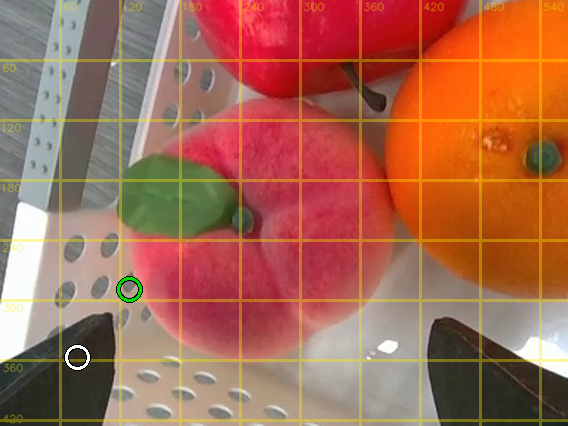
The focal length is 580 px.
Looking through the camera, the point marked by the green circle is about 20.2 cm away.
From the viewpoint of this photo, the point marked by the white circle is 12.1 cm away.
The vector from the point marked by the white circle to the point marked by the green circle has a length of 8.2 cm.
